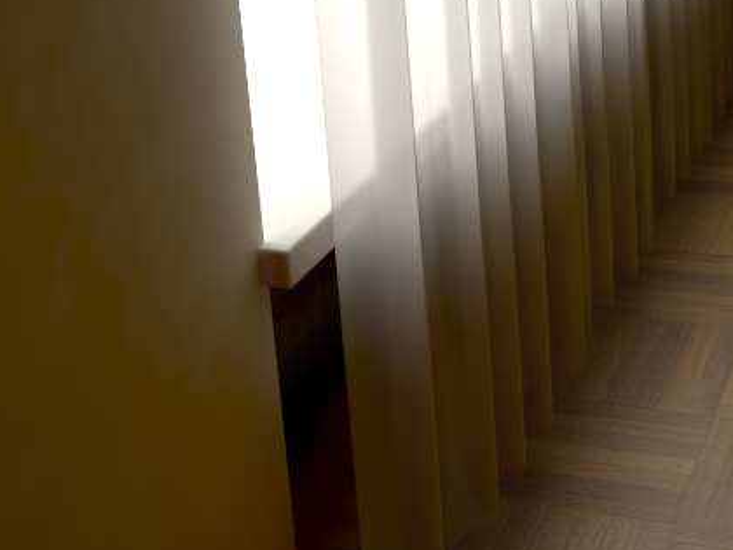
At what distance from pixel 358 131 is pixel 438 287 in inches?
10.5

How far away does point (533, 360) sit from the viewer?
1959 millimetres

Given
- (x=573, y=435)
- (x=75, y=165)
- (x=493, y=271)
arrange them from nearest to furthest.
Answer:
(x=75, y=165) < (x=493, y=271) < (x=573, y=435)

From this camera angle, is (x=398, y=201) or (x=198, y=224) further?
(x=398, y=201)

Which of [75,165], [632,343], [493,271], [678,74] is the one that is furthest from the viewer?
[678,74]

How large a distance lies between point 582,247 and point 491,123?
495 millimetres

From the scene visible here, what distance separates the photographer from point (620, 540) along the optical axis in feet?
6.02

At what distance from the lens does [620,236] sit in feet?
7.73

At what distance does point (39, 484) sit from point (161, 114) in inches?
12.1

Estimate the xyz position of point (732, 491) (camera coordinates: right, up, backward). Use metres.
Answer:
(0.44, -0.25, -1.91)

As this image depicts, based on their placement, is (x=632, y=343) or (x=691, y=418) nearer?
(x=691, y=418)

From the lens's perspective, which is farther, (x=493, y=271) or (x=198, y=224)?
(x=493, y=271)

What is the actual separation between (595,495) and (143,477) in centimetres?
78

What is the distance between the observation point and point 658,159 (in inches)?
104

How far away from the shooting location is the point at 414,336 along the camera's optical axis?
1.55m

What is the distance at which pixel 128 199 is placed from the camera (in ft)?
4.07

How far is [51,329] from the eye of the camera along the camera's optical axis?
3.81ft

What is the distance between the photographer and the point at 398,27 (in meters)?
1.43

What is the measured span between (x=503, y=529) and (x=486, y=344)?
262 mm

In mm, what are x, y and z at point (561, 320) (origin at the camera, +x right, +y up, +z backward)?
(258, -58, -2081)

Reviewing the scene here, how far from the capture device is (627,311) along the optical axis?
2375mm

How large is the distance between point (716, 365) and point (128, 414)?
115cm

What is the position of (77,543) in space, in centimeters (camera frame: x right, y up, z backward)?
(-22, -20, -123)
